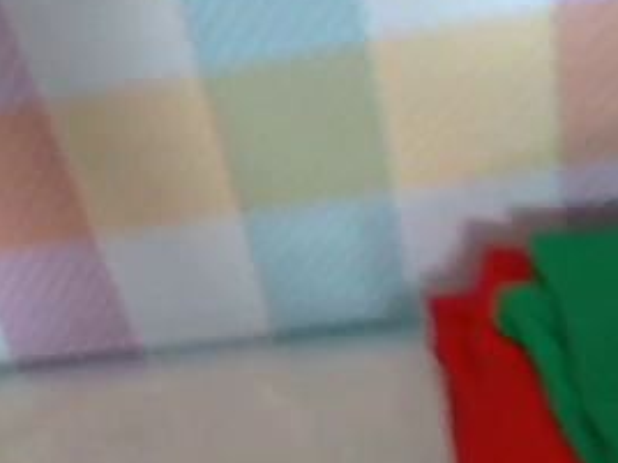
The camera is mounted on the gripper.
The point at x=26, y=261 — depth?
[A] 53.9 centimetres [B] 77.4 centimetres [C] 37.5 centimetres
A
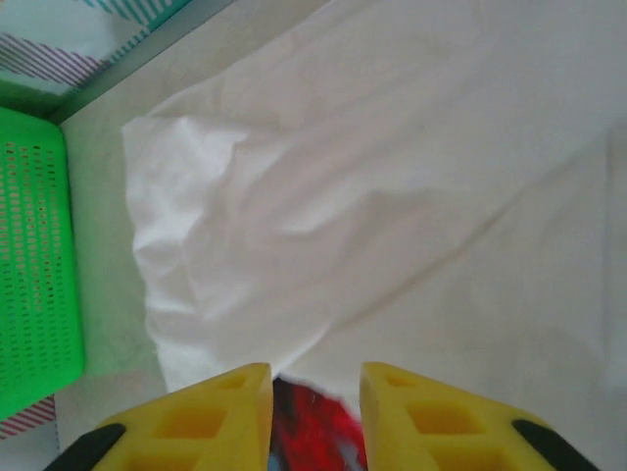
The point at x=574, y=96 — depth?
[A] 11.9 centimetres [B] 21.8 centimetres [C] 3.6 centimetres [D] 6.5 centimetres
A
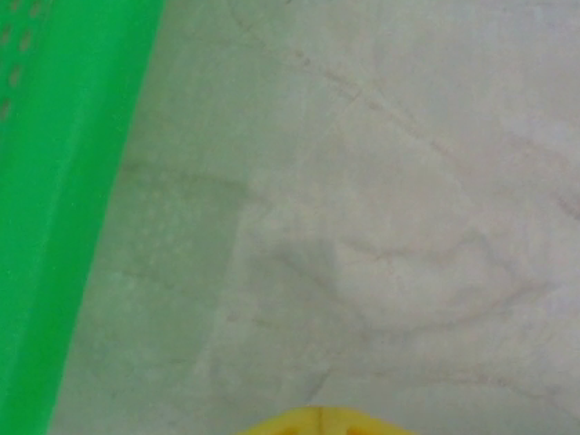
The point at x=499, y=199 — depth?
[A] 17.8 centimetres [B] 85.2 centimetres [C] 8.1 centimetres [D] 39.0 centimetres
A
